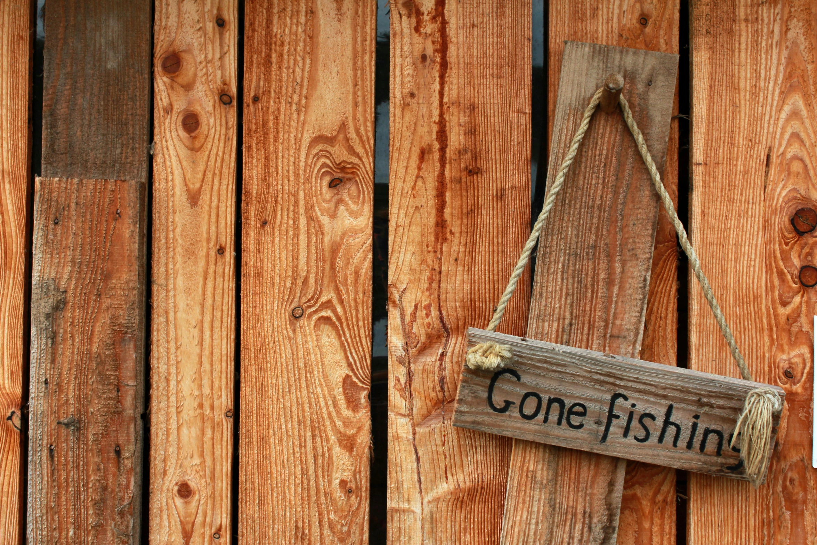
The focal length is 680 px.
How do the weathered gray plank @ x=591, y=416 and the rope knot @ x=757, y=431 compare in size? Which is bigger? weathered gray plank
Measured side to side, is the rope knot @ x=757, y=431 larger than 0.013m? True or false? true
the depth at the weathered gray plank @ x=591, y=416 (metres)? 0.62
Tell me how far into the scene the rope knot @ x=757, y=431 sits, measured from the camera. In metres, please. 0.60
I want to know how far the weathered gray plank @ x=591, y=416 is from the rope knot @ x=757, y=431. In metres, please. 0.14
